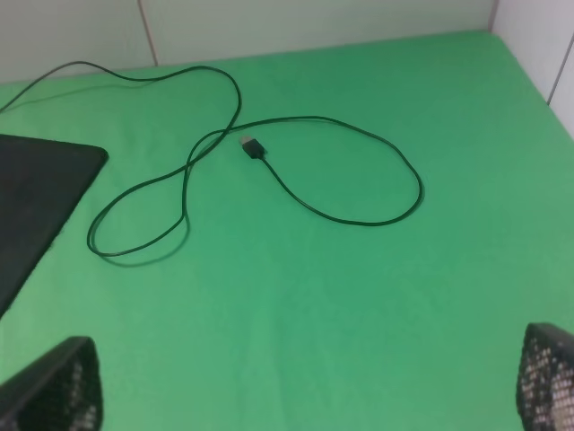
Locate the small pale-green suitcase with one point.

No small pale-green suitcase visible.

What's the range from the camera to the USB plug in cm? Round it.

56

